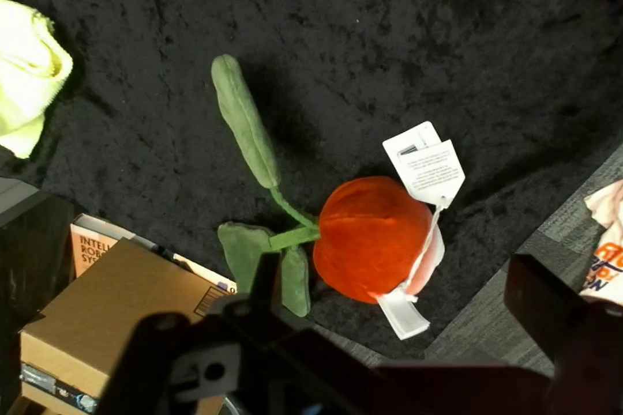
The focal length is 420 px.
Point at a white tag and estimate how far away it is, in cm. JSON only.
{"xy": [407, 321], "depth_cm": 24.3}
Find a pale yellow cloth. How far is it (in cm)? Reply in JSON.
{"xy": [7, 62], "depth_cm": 29.0}
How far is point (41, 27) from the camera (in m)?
0.275
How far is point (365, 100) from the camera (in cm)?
26.7
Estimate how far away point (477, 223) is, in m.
0.292
